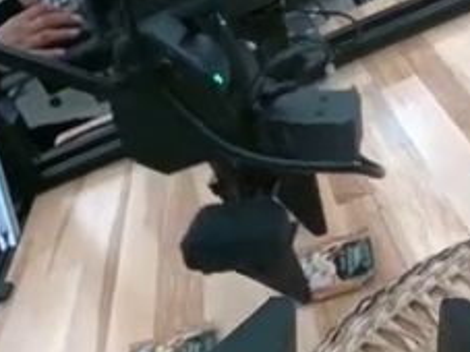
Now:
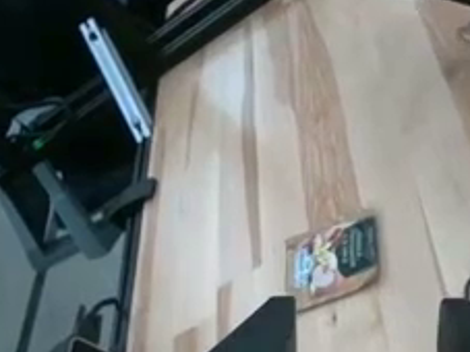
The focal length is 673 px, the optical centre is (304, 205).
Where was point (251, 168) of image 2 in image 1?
[109, 282]
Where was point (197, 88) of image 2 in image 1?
[71, 209]
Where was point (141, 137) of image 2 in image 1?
[6, 246]
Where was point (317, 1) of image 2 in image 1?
hidden
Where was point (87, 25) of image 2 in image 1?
out of view
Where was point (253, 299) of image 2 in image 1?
out of view
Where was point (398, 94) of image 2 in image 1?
hidden
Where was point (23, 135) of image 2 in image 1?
out of view
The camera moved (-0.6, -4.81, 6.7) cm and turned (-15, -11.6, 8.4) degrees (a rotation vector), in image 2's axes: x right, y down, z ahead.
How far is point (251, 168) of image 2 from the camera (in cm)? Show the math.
Same point in image 1: (109, 282)
Lens distortion: small
With the camera's turn undone = (109, 282) rotated by (15, 11.6, -8.4) degrees = (251, 122)
Shift in y = 122 - 168 = -46 px
Pixels from centre = 122 - 205 = -83 px
Depth = (focal length * move down - pixels from centre * move ahead) / shift = (673 * (-4.81) - (-83) * 6.7) / (-46) = (-3237.13 - (-556.1)) / (-46) = -2681.03 / (-46) = 58.3 cm
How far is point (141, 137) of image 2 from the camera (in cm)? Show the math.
Same point in image 1: (6, 246)
Lens distortion: small
With the camera's turn undone = (6, 246) rotated by (15, 11.6, -8.4) degrees = (151, 103)
Shift in y = 103 - 137 = -34 px
Pixels from centre = 103 - 205 = -102 px
Depth = (focal length * move down - pixels from centre * move ahead) / shift = (673 * (-4.81) - (-102) * 6.7) / (-34) = (-3237.13 - (-683.4)) / (-34) = -2553.73 / (-34) = 75.1 cm
